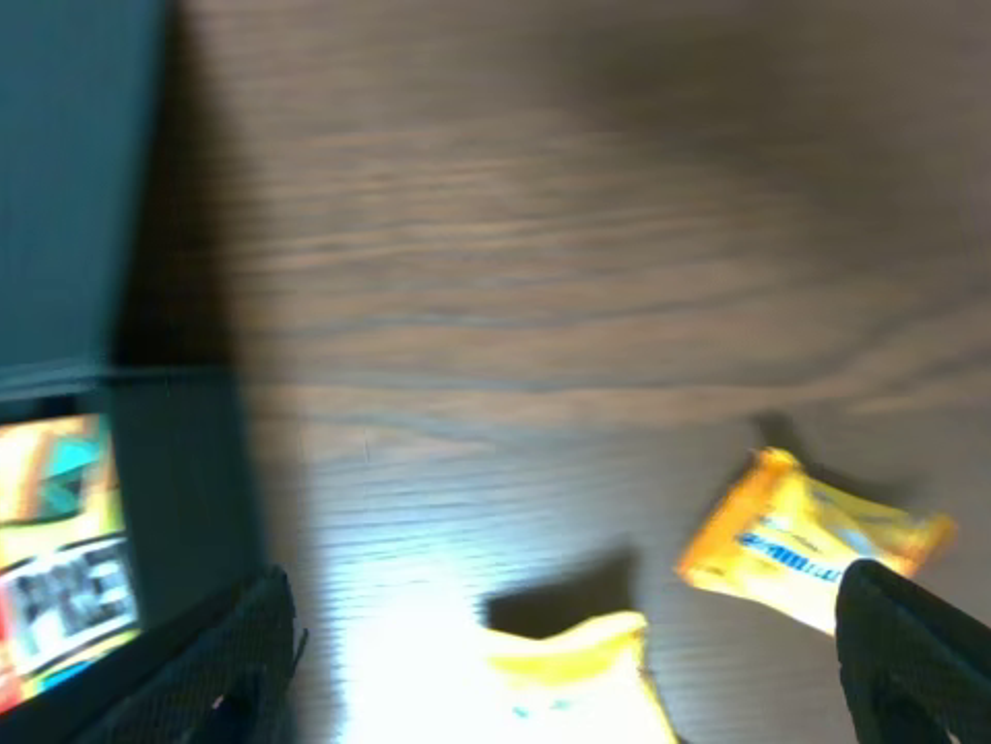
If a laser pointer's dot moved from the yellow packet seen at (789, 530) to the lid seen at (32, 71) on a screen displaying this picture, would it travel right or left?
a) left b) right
a
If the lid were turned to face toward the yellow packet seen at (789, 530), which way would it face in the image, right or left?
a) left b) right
b
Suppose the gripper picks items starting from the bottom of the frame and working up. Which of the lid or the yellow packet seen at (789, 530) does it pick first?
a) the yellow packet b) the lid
a
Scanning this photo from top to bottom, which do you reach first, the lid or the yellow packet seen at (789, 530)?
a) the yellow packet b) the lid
b
